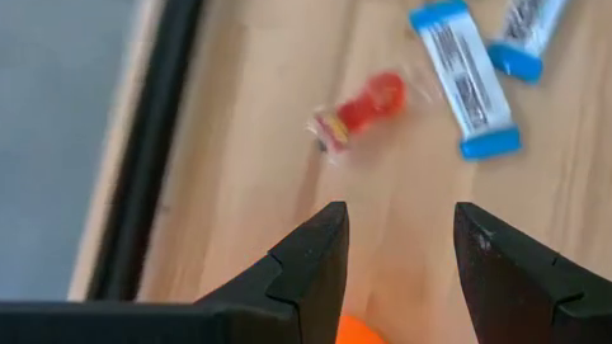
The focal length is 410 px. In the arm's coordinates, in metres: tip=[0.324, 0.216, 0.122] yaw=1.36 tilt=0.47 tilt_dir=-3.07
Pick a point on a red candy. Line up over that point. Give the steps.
Red candy: pixel (359, 111)
Where the gripper would land: (418, 208)
Offset right in the image ≈ -0.033 m
Offset up in the image ≈ 0.056 m
Image right, in the arm's axes = (cos(yaw), sin(yaw)) = (cos(1.36), sin(1.36)) = (0.209, 0.978)
Image up, in the arm's axes = (-sin(yaw), cos(yaw)) = (-0.978, 0.209)
Move = offset right × image right + offset up × image up = -0.033 × (0.209, 0.978) + 0.056 × (-0.978, 0.209) = (-0.062, -0.021) m
Goal = tip + move = (0.324, 0.216) + (-0.062, -0.021) = (0.262, 0.195) m
Distance to move = √((-0.062)² + (-0.021)²) = 0.065 m
Lined up to begin with (within 0.02 m)? 0.065 ≥ 0.02, so no
